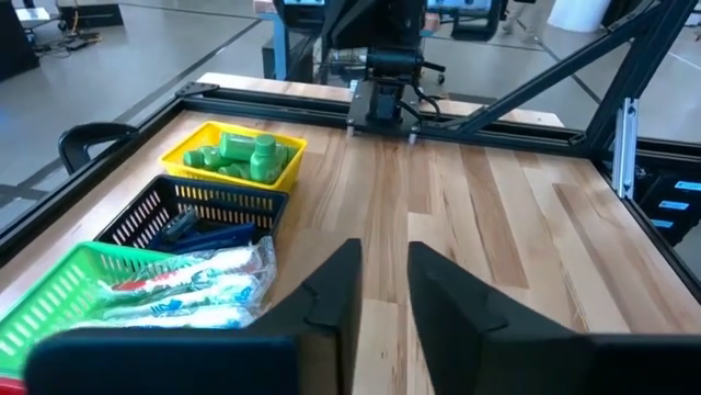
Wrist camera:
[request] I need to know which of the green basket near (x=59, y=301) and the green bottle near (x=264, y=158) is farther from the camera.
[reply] the green bottle
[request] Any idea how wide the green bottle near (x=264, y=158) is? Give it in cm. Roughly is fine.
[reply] ~3 cm
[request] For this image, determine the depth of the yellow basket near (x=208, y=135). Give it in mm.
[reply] ~491 mm
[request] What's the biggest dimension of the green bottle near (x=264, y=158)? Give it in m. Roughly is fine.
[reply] ~0.05 m
